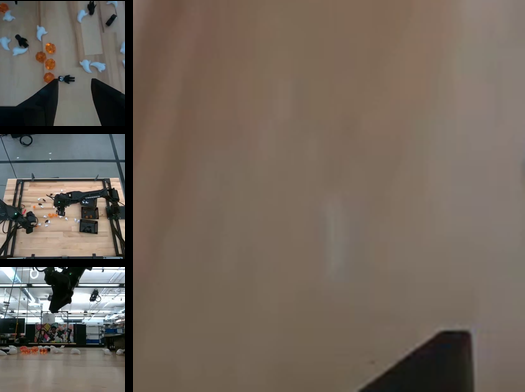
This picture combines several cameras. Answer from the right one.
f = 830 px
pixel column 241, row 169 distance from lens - 5 inches
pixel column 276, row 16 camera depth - 5 inches
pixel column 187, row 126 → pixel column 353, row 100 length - 1 inch
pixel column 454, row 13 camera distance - 5 inches
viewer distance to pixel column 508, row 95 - 5 inches
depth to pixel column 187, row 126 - 5 inches
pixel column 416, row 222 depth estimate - 5 inches
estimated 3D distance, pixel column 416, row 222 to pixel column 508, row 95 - 1 inch
